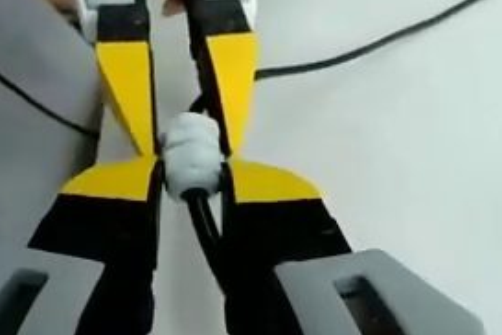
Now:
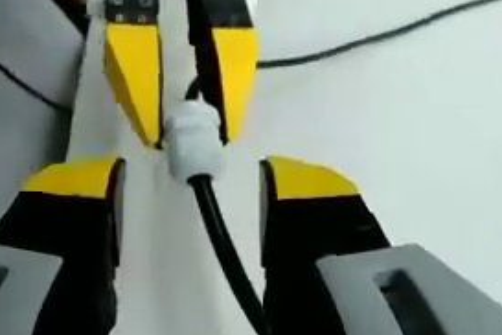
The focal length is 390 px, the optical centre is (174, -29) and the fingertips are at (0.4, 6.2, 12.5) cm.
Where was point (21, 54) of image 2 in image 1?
[44, 82]
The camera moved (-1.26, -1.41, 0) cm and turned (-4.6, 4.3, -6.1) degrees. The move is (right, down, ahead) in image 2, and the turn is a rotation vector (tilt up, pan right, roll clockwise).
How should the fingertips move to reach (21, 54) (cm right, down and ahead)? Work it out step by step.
In image 1: (44, 82)
Lens distortion: large, but it mostly cancels out here
With the camera's turn undone = (44, 82) rotated by (4.6, -4.3, 6.1) degrees = (4, 36)
Shift in y = 36 - 54 = -18 px
Pixels from centre = 36 - (-29) = 65 px
Depth = (focal length * move down - pixels from centre * move ahead) / shift = (390 * (-1.41) - 65 * 0) / (-18) = (-549.9 - 0) / (-18) = -549.9 / (-18) = 30.5 cm
Right of the camera: about -13.0 cm
Down from the camera: about 7.0 cm
Offset = (right, down, depth) - fingertips = (-13.0, 7.0, 30.5) - (0.4, 6.2, 12.5) = (-13.4, 0.8, 18.0) cm
Between the fingers? no
